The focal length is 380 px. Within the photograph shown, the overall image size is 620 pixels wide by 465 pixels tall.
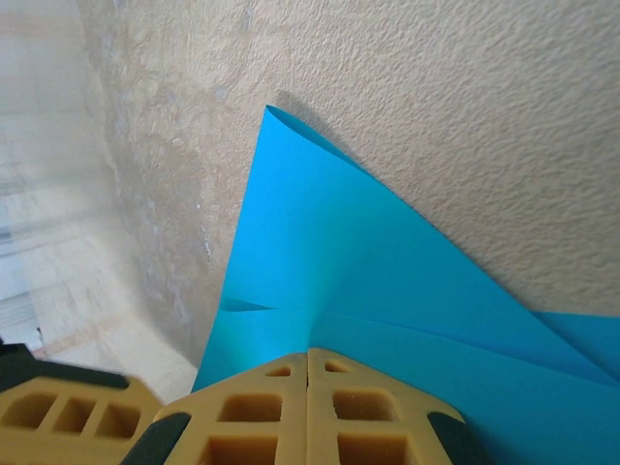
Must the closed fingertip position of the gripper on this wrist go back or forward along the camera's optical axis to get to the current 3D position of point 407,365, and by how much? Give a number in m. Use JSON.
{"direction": "back", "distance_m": 0.022}

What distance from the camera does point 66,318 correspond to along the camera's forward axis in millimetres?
372

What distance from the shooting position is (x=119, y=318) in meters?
0.221

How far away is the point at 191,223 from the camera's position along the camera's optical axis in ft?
0.401

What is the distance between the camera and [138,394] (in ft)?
0.380

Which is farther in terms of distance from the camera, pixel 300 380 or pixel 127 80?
pixel 127 80

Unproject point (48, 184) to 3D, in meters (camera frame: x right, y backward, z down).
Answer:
(-0.182, -0.266, -0.032)

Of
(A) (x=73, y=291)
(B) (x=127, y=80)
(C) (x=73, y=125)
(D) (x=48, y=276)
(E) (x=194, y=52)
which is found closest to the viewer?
(E) (x=194, y=52)

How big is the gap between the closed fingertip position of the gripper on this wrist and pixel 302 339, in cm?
0.8

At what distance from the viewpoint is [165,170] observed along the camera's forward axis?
4.96 inches

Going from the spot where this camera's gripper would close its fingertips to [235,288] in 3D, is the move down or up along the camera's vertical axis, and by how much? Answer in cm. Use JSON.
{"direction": "up", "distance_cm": 1.8}

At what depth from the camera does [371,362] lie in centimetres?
7.9

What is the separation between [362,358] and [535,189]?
1.90 inches

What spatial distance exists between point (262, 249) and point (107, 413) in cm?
6.9

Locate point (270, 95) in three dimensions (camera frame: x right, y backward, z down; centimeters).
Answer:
(-0.8, -8.0, -2.8)

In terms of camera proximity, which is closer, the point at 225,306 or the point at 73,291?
the point at 225,306

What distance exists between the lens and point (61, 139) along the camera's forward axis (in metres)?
0.210

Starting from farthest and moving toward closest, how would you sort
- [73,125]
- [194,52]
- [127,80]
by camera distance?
[73,125] → [127,80] → [194,52]

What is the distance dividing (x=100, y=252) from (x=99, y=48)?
0.115 metres

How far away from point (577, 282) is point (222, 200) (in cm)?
8.2

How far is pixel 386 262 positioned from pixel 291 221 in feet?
0.077

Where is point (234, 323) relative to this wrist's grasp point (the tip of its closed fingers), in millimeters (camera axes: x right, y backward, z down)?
(-22, -16, -7)

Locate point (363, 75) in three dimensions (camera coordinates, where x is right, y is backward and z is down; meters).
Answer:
(0.009, -0.063, -0.026)

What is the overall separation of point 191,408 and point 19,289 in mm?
695

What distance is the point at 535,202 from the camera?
0.050m

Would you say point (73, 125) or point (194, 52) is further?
point (73, 125)

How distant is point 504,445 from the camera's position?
6.1 centimetres
